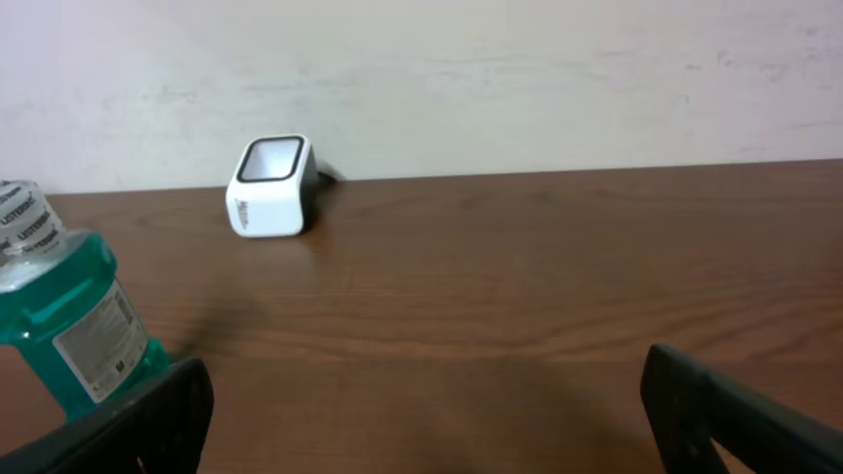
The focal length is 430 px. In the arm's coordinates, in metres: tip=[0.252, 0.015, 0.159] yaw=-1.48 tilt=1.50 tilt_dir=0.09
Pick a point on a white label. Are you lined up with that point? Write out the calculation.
White label: pixel (100, 346)
Spot straight below the gripper: below the picture
Error right in the picture: about -0.205 m
Error up in the picture: about 0.129 m
Picture right, in the arm's axes = (cos(yaw), sin(yaw)) = (cos(-1.48), sin(-1.48)) = (0.091, -0.996)
Picture up, in the arm's axes = (-sin(yaw), cos(yaw)) = (0.996, 0.091)
Move = error right * picture right + error up * picture up = -0.205 * (0.091, -0.996) + 0.129 * (0.996, 0.091) = (0.110, 0.216) m
Goal = tip + move = (0.252, 0.015) + (0.110, 0.216) = (0.362, 0.231) m
Distance to move = sqrt(0.110^2 + 0.216^2) = 0.242 m
Lined up (within 0.02 m)? 0.242 >= 0.02, so no
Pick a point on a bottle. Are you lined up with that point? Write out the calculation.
Bottle: pixel (71, 324)
Spot straight below the gripper: below the picture
Error right in the picture: about -0.206 m
Error up in the picture: about 0.122 m
Picture right, in the arm's axes = (cos(yaw), sin(yaw)) = (cos(-1.48), sin(-1.48)) = (0.091, -0.996)
Picture up, in the arm's axes = (-sin(yaw), cos(yaw)) = (0.996, 0.091)
Move = error right * picture right + error up * picture up = -0.206 * (0.091, -0.996) + 0.122 * (0.996, 0.091) = (0.103, 0.216) m
Goal = tip + move = (0.252, 0.015) + (0.103, 0.216) = (0.355, 0.231) m
Distance to move = sqrt(0.103^2 + 0.216^2) = 0.239 m
Lined up (within 0.02 m)? 0.239 >= 0.02, so no
